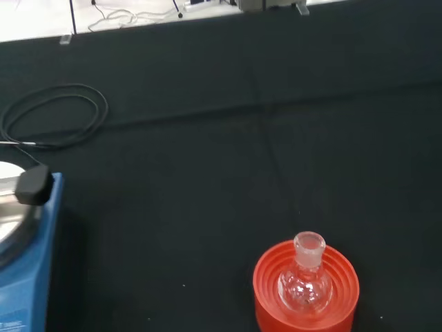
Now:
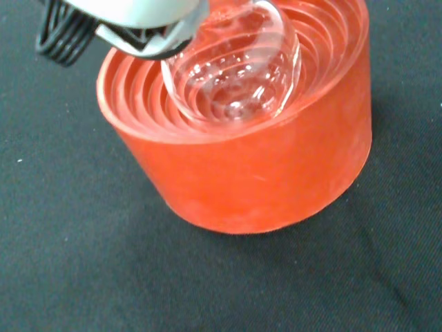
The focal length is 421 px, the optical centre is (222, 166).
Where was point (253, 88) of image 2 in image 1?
[312, 304]
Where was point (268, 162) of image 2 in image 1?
out of view
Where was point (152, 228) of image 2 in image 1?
out of view
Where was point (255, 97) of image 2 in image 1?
[312, 307]
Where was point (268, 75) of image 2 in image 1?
[318, 301]
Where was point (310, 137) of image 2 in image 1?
out of view
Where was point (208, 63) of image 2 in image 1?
[298, 288]
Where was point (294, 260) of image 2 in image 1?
out of view
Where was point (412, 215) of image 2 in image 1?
out of view
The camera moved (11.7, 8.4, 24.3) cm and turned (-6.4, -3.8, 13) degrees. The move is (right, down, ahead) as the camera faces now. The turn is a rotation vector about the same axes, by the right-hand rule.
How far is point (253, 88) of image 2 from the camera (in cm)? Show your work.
Same point in image 1: (312, 304)
Lens distortion: small
Without the rotation = (312, 304) rotated by (6.4, 3.8, -13) degrees = (362, 230)
Shift in y = 230 - 88 = 142 px
Pixels from centre = 230 - 166 = 64 px
Depth = (focal length * move down - pixels from centre * move ahead) / shift = (421 * 8.4 - 64 * 24.3) / 142 = (3536.4 - 1555.2) / 142 = 1981.2 / 142 = 14.0 cm
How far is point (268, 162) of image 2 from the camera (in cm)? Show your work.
Same point in image 1: out of view, so can't triangulate
Depth by eye: about 12.4 cm
